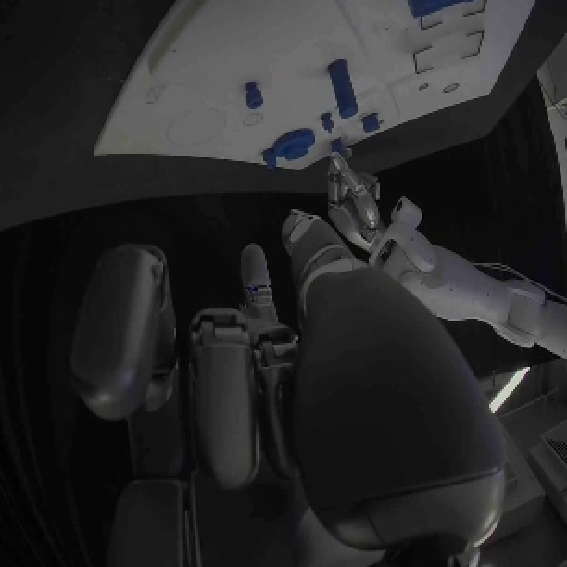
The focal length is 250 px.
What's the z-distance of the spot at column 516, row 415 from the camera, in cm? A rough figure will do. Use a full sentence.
In camera coordinates, the spot at column 516, row 415 has a depth of 164 cm.
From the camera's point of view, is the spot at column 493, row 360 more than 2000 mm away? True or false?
False
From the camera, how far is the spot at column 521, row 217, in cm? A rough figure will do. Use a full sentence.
The camera is separated from the spot at column 521, row 217 by 92 cm.
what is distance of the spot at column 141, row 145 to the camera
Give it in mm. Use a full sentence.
The spot at column 141, row 145 lies at roughly 221 mm from the camera.
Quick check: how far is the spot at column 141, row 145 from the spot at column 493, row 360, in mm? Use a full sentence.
The Euclidean distance from the spot at column 141, row 145 to the spot at column 493, row 360 measures 1662 mm.
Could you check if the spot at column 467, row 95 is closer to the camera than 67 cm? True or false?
True
